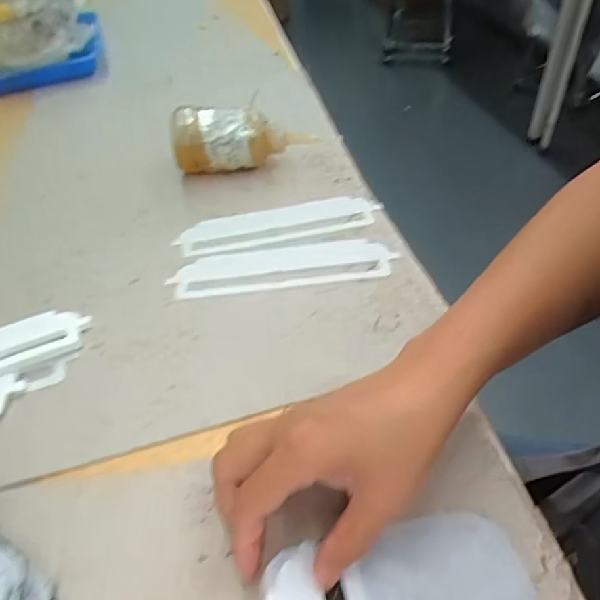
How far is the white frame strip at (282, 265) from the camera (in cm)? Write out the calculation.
Opposite edges: (166, 281), (397, 255)
Actual span ≈ 19.9 cm
Span in pixels = sqrt((397 - 166)^2 + (281 - 255)^2) = 232 px
Focal length ≈ 520 px
Depth = focal length * actual span / span in pixels = 520 * 19.9 / 232 = 44.6 cm
